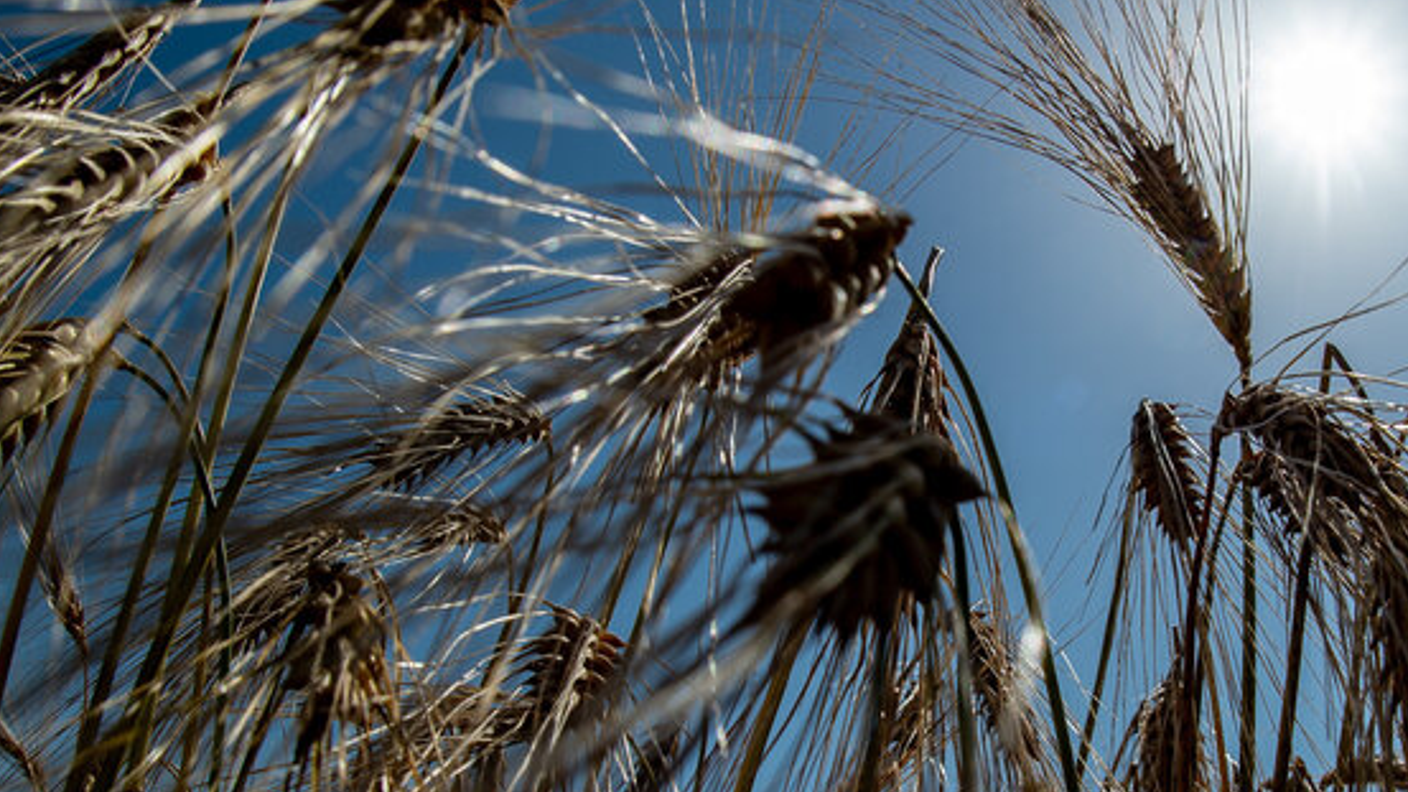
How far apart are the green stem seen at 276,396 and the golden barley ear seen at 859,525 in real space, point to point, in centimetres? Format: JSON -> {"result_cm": 17.5}
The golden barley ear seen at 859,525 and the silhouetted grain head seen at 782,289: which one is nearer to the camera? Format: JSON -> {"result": "golden barley ear"}
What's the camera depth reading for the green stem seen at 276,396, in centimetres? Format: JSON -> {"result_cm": 30.1}
